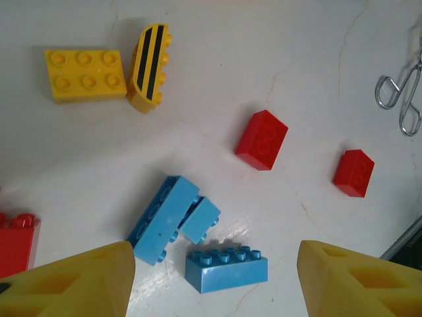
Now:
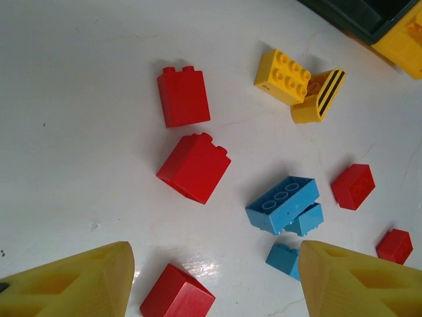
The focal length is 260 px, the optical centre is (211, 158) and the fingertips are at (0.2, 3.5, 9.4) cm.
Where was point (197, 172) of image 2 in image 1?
out of view
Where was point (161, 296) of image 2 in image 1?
out of view
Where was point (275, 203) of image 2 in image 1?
[146, 226]
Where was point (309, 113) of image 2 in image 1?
[140, 101]
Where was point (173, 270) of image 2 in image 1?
out of view
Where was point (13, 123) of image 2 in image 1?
out of view
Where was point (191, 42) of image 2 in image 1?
out of view
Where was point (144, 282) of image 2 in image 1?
out of view
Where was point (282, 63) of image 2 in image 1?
[59, 64]
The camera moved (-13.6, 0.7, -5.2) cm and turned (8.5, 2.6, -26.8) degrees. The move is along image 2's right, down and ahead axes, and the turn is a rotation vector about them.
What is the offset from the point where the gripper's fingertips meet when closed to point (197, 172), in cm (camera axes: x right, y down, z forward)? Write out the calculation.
Match in image 1: out of view, so can't triangulate
Depth ≈ 17.8 cm
Right of the camera = (x − centre x) × depth / focal length = (197 − 211) × 17.8 / 260 = -1.0 cm
Down from the camera = (y − centre y) × depth / focal length = (172 − 158) × 17.8 / 260 = 1.0 cm
Offset = (right, down, depth) − fingertips = (-1.0, 1.0, 17.8) − (0.2, 3.5, 9.4) = (-1.2, -2.5, 8.4) cm
Would closing now pinch that exact spot? no
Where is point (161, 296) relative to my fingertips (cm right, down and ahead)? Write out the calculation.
Match in image 1: out of view, so can't triangulate
Depth ≈ 18.1 cm
Right of the camera = (x − centre x) × depth / focal length = (161 − 211) × 18.1 / 260 = -3.5 cm
Down from the camera = (y − centre y) × depth / focal length = (296 − 158) × 18.1 / 260 = 9.6 cm
Offset = (right, down, depth) − fingertips = (-3.5, 9.6, 18.1) − (0.2, 3.5, 9.4) = (-3.7, 6.1, 8.7) cm
Would closing now pinch that exact spot? no
